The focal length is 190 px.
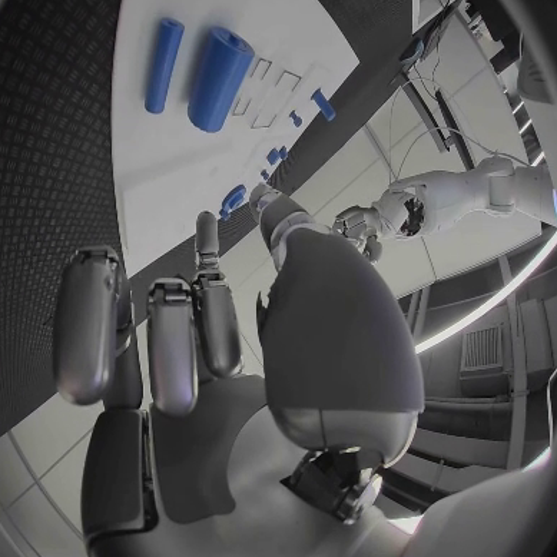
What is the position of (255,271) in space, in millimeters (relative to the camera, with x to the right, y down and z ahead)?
(-186, -46, 1558)

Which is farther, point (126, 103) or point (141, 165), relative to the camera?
point (141, 165)

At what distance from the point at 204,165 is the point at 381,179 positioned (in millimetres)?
1486

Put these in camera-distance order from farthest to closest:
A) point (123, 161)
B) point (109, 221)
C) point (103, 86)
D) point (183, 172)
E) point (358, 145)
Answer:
1. point (358, 145)
2. point (183, 172)
3. point (109, 221)
4. point (123, 161)
5. point (103, 86)

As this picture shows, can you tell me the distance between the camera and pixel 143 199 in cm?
16.8

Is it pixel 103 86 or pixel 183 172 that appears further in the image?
pixel 183 172

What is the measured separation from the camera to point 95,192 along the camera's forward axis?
0.105m

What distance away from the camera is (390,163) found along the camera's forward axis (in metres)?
1.216

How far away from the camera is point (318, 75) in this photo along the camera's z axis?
214 mm

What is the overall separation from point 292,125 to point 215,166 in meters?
0.166

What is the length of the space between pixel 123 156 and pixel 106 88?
53mm

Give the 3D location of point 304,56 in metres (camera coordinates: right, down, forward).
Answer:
(0.039, -0.205, 0.164)

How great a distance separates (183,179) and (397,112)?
151.0 cm

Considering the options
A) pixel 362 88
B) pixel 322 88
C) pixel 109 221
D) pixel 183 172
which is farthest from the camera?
pixel 362 88

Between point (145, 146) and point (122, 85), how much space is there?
2.25 inches

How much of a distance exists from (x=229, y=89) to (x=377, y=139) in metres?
1.499

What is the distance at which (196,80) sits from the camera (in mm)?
97

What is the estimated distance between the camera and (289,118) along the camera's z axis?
267 millimetres

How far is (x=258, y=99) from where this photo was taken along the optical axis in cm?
16.3

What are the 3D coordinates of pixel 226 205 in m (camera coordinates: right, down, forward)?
(-0.104, -0.120, 0.369)

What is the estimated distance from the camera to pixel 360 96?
48.7 centimetres

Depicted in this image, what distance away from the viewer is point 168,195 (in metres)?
0.201

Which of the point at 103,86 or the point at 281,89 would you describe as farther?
the point at 281,89
